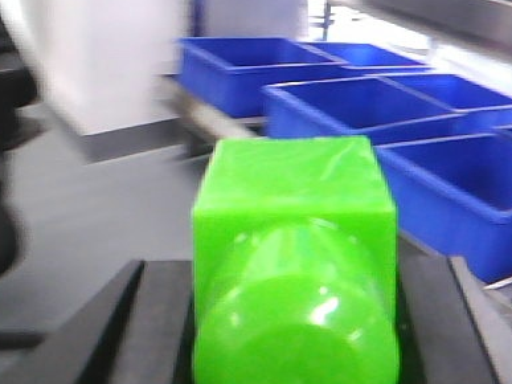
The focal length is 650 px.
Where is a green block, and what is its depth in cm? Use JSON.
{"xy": [293, 203], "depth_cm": 9.6}
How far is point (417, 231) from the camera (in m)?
1.475
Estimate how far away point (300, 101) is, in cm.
189.7
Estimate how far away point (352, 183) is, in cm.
10.3
